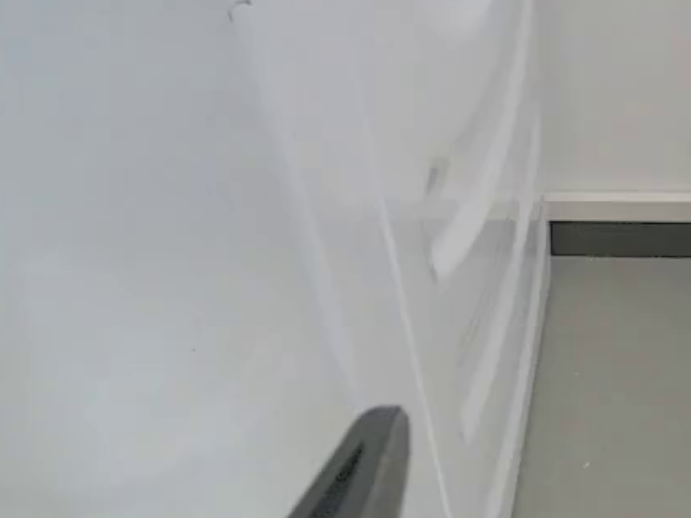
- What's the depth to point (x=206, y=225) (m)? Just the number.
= 0.229
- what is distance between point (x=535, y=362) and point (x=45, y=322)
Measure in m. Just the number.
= 0.492
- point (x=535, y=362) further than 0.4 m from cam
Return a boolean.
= True
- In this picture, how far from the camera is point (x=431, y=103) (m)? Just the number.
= 0.344
